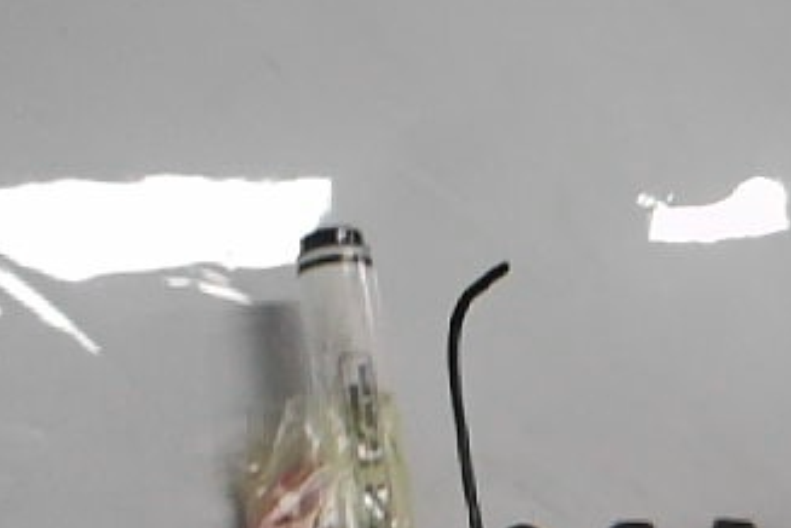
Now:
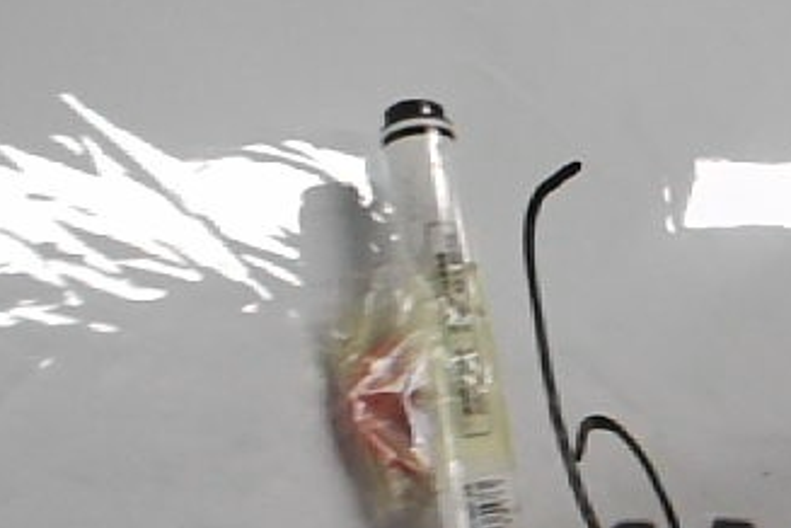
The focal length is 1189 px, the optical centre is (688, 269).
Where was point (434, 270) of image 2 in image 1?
[346, 403]
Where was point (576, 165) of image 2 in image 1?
[504, 267]
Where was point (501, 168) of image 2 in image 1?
[423, 279]
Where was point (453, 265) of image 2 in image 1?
[365, 397]
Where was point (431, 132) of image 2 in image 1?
[347, 260]
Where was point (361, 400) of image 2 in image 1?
out of view
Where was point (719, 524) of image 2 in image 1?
on the gripper
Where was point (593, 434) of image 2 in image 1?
out of view
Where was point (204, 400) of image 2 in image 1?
out of view
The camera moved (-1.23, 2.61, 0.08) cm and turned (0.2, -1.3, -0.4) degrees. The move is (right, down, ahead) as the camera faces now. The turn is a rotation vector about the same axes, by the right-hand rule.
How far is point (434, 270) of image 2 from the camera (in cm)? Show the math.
Match in image 1: (346, 403)
Lens distortion: small
Without the rotation = (346, 403) rotated by (-0.2, 1.3, 0.4) degrees = (374, 404)
Parallax in y = 404 - 270 = 134 px
Pixels from centre = 404 - 269 = 135 px
Depth = (focal length * move down - pixels from centre * move ahead) / parallax = (1189 * 2.61 - 135 * 0.08) / 134 = (3103.29 - 10.8) / 134 = 3092.49 / 134 = 23.1 cm
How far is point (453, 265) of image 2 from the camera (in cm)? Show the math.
Match in image 1: (365, 397)
Lens distortion: small
Without the rotation = (365, 397) rotated by (-0.2, 1.3, 0.4) degrees = (393, 398)
Parallax in y = 398 - 265 = 133 px
Pixels from centre = 398 - 269 = 129 px
Depth = (focal length * move down - pixels from centre * move ahead) / parallax = (1189 * 2.61 - 129 * 0.08) / 133 = (3103.29 - 10.32) / 133 = 3092.97 / 133 = 23.3 cm
